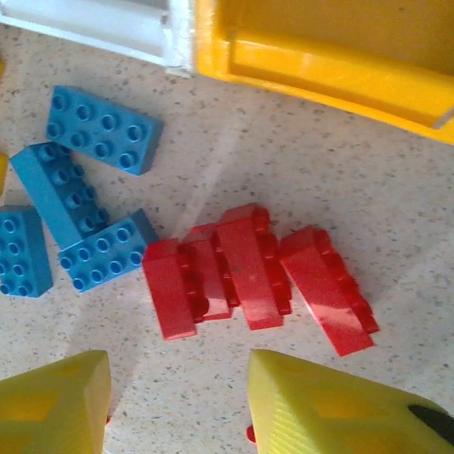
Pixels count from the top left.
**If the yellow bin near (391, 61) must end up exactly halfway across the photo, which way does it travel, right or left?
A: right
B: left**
B

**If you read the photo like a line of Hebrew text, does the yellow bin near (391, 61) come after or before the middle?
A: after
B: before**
B

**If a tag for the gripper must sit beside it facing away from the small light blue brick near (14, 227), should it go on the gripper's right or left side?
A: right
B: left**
A

